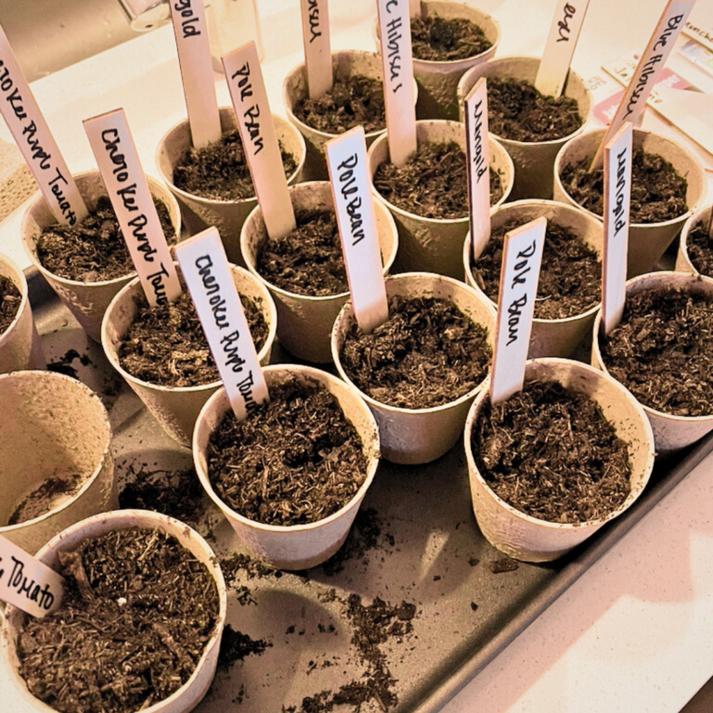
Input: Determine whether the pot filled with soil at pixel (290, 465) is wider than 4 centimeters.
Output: Yes.
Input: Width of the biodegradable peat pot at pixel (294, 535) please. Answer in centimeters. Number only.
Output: 8
